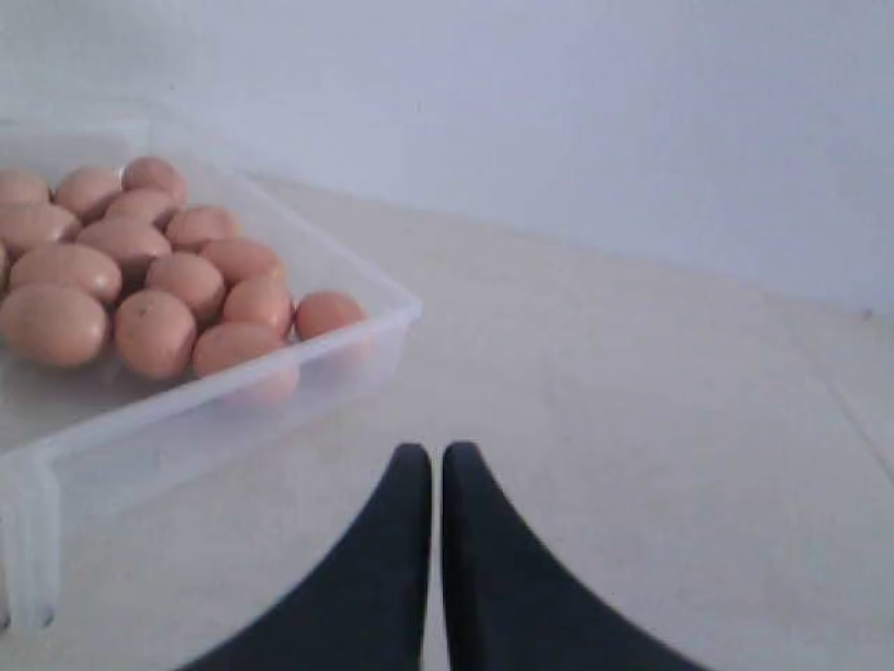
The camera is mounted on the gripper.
if the hand moves 10 cm straight ahead, does it still fall short of the brown eggs
=> Yes
How far do I shift left or right to line up with the brown eggs?
=> 15.1 cm to the left
